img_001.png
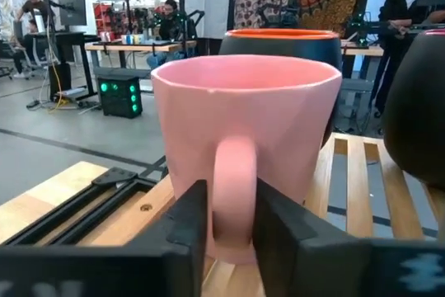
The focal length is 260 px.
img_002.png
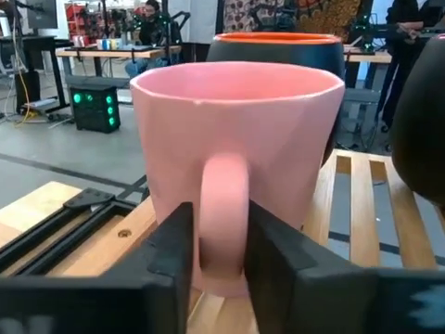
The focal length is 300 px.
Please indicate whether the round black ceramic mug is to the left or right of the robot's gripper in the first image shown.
right
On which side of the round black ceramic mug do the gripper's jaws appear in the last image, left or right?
left
